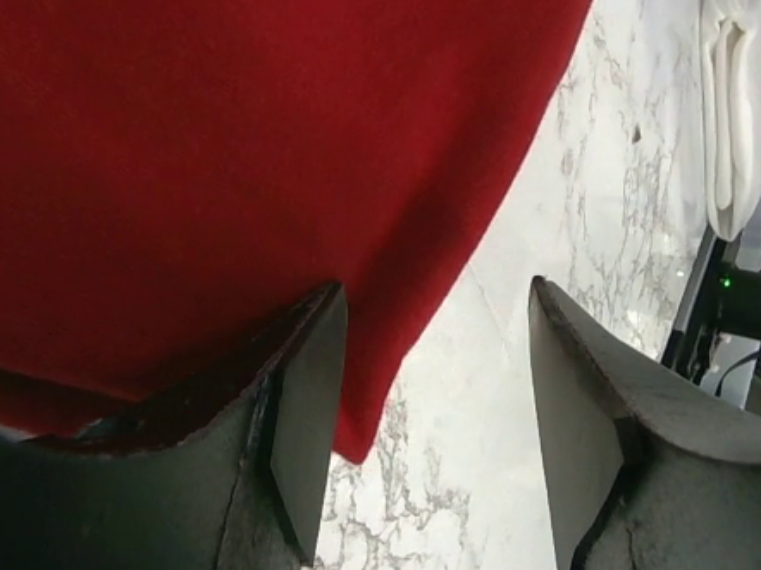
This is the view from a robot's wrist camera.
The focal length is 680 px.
Would you say the crimson cloth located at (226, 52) is less than 3.5 cm from the gripper's fingertips? Reply YES or NO.

NO

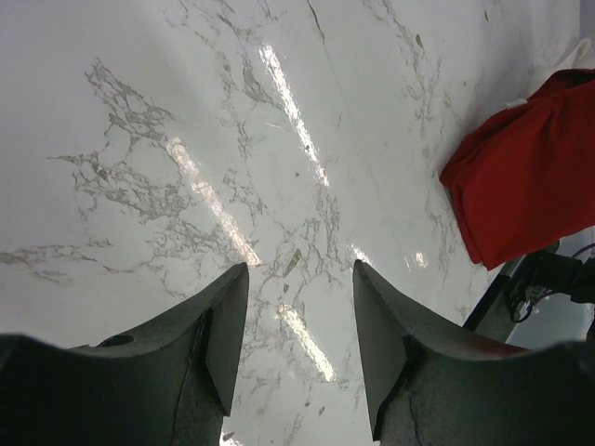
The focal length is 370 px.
Would you say the crimson cloth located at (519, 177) is less than 80 cm from the gripper's fingertips? Reply YES or NO.

YES

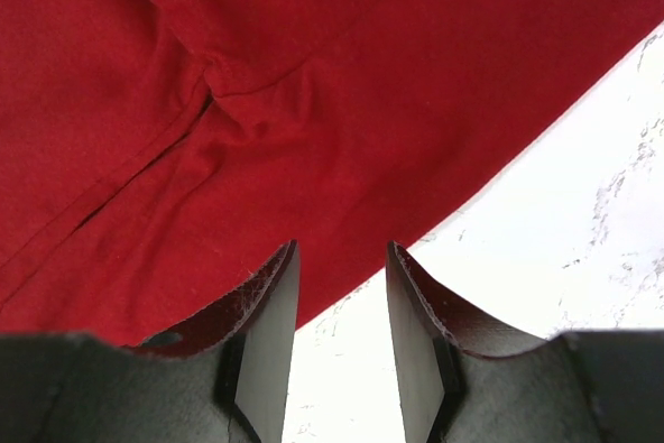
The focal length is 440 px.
Would you say the crimson cloth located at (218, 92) is less than 3.6 cm from the gripper's fingertips? Reply YES or NO.

NO

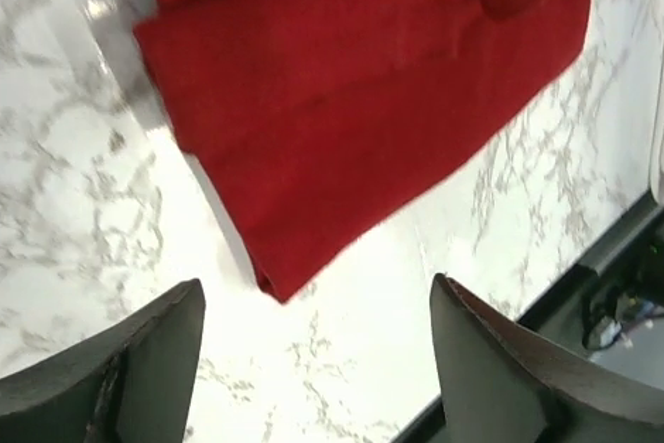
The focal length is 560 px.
Would you say the crimson cloth located at (332, 77) is less than 8 cm from the gripper's fingertips? Reply YES or NO.

NO

